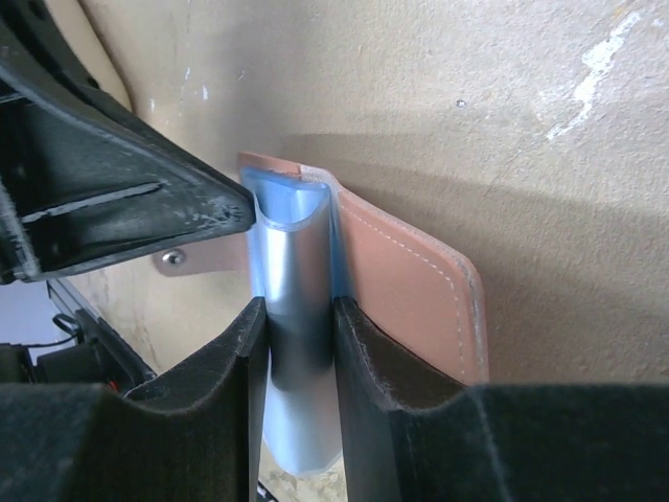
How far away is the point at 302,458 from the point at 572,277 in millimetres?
99

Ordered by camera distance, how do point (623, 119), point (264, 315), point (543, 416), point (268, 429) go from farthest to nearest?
point (268, 429) → point (264, 315) → point (623, 119) → point (543, 416)

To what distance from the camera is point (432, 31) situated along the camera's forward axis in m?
0.137

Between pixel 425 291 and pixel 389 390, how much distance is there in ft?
0.204

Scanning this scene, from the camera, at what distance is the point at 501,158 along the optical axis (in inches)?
5.08

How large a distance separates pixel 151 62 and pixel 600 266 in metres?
0.272

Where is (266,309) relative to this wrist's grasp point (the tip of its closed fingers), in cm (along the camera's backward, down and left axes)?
(1.9, -0.1, 0.8)

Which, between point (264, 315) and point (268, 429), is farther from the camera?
point (268, 429)

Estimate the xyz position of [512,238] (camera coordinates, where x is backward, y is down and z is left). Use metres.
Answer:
(-0.131, -0.003, -0.050)

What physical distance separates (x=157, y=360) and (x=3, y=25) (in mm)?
296

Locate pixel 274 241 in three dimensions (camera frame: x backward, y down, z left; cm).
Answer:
(-12.3, -0.3, 1.7)

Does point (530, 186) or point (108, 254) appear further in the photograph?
point (108, 254)

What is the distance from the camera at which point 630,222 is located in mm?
109

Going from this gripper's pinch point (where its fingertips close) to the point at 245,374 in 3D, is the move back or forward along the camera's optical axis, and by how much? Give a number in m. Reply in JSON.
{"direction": "back", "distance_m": 0.061}

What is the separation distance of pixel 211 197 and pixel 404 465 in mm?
128

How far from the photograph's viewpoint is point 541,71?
0.117m

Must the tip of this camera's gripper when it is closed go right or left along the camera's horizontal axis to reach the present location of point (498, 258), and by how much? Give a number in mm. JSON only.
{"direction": "right", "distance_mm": 59}

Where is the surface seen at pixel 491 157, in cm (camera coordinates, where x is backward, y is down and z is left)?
(-13.1, -2.6, -4.4)

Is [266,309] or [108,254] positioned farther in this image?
[108,254]

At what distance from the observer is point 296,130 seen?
19.0 cm

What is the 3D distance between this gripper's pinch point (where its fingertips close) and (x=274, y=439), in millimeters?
47

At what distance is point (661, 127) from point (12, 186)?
7.28 inches

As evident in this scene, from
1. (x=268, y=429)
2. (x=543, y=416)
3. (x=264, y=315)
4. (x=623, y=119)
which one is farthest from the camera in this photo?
(x=268, y=429)

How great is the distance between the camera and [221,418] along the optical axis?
67 millimetres

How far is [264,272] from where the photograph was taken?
5.06 inches

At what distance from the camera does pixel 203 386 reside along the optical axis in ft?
0.246

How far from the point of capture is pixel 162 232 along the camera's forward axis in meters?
0.165
